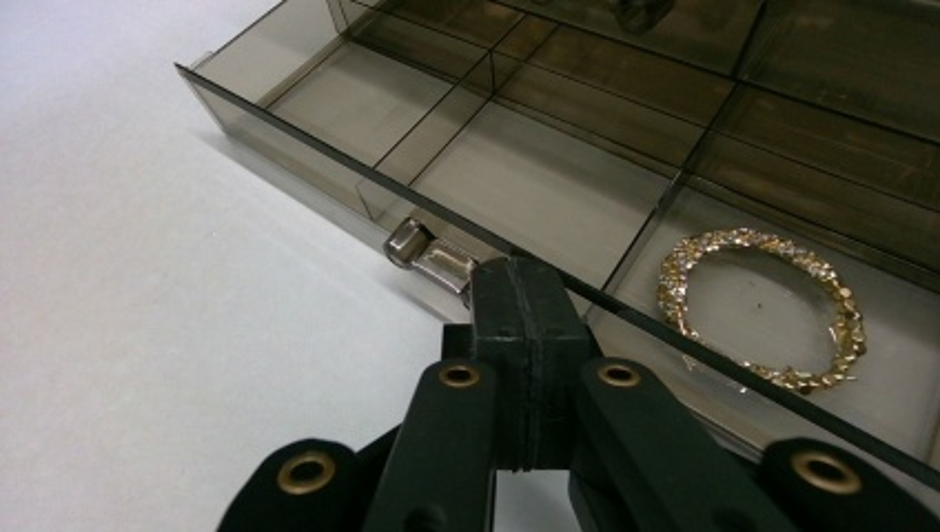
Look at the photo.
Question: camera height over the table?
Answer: The camera is 0.115 metres above the table.

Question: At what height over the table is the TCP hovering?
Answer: The tool tip's height over the table is 0.015 metres.

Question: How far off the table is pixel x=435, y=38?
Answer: Measured up from the table, pixel x=435, y=38 is at 0.016 metres.

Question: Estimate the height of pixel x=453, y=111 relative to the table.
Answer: Pixel x=453, y=111 is 0.000 metres above the table.

